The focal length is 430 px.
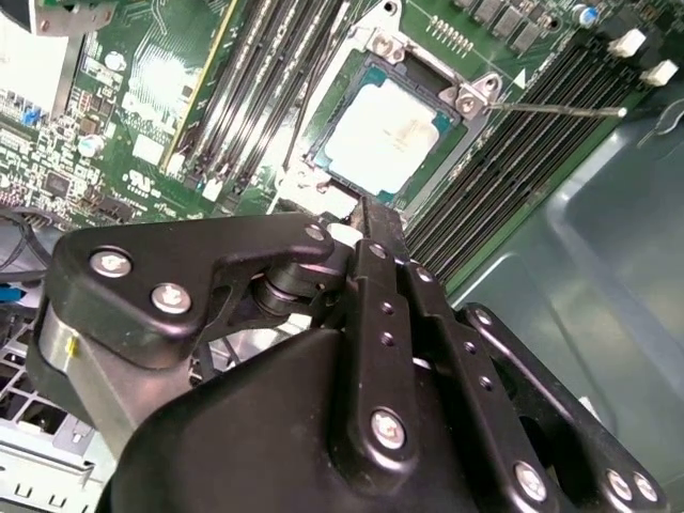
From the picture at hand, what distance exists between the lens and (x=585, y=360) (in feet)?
0.52

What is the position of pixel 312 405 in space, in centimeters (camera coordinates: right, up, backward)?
(-0.5, -2.6, -7.1)

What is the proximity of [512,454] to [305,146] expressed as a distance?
16.8cm

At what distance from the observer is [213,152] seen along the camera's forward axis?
208 millimetres

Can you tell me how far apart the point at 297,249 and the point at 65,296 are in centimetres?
5.3

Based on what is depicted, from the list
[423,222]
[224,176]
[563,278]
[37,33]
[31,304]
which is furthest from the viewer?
[31,304]

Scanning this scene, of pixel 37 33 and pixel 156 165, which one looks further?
pixel 156 165

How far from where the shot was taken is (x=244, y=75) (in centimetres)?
19.0

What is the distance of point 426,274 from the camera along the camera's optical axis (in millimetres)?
133

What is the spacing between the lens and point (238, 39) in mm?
180

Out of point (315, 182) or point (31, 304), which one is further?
point (31, 304)

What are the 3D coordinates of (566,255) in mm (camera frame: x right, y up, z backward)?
(104, -1, -194)

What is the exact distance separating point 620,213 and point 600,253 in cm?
2.1

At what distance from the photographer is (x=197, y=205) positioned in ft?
0.76

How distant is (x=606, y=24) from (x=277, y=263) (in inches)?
6.32

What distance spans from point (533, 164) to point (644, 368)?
108 mm

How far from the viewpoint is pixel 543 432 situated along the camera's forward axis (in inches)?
3.99

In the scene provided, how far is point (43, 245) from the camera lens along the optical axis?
256mm

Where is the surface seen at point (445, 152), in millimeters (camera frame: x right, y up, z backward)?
(52, 50, -209)

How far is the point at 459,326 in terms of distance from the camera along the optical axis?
0.346 feet

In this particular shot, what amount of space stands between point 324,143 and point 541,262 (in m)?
0.12

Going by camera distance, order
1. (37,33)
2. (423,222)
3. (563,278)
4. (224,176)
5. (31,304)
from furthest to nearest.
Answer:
(31,304)
(423,222)
(224,176)
(563,278)
(37,33)
